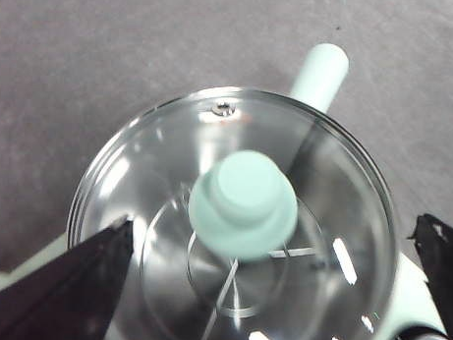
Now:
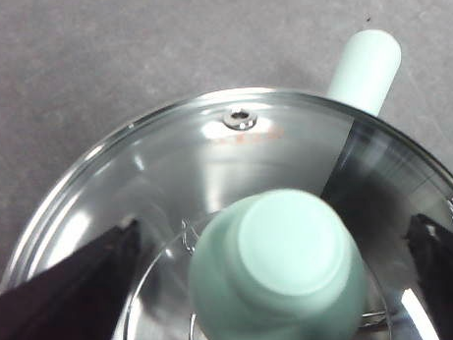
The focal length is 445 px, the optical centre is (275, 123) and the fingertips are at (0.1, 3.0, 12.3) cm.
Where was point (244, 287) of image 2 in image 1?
[223, 206]
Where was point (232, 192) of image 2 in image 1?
[217, 160]
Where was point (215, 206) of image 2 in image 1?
[204, 168]
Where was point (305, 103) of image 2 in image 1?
[270, 101]
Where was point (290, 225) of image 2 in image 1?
[249, 170]
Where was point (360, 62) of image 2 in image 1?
[316, 69]
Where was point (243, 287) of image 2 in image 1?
[222, 206]
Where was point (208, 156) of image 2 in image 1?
[201, 136]
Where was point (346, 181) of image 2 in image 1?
[292, 155]
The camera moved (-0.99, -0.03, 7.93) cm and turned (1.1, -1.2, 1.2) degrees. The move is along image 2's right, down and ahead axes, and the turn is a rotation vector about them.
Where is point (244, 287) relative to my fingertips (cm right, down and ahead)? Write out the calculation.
Match in image 1: (223, 206)
Lens distortion: small
With the camera's turn undone = (223, 206) rotated by (-1.1, 1.2, -1.2) degrees = (234, 216)
Shift in y = 216 - 287 = -71 px
Pixels from centre = 216 - 123 = 93 px
Depth = (focal length · move down - pixels from centre · move ahead) / shift = (445 · (-0.03) - 93 · 7.93) / (-71) = (-13.35 - 737.49) / (-71) = -750.84 / (-71) = 10.6 cm
Right of the camera = (x - centre x) · depth / focal length = (244 - 275) · 10.6 / 445 = -0.7 cm
Down from the camera = (y - centre y) · depth / focal length = (287 - 123) · 10.6 / 445 = 3.9 cm
Offset = (right, down, depth) - fingertips = (-0.7, 3.9, 10.6) - (0.1, 3.0, 12.3) = (-0.8, 0.9, -1.7) cm
Between the fingers? yes
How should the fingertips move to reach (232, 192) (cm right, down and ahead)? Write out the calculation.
Match in image 1: (217, 160)
Lens distortion: small
With the camera's turn undone = (217, 160) rotated by (-1.1, 1.2, -1.2) degrees = (227, 170)
Shift in y = 170 - 192 = -22 px
Pixels from centre = 170 - 123 = 47 px
Depth = (focal length · move down - pixels from centre · move ahead) / shift = (445 · (-0.03) - 47 · 7.93) / (-22) = (-13.35 - 372.71) / (-22) = -386.06 / (-22) = 17.5 cm
Right of the camera = (x - centre x) · depth / focal length = (232 - 275) · 17.5 / 445 = -1.7 cm
Down from the camera = (y - centre y) · depth / focal length = (192 - 123) · 17.5 / 445 = 2.7 cm
Offset = (right, down, depth) - fingertips = (-1.7, 2.7, 17.5) - (0.1, 3.0, 12.3) = (-1.8, -0.3, 5.2) cm
Between the fingers? no
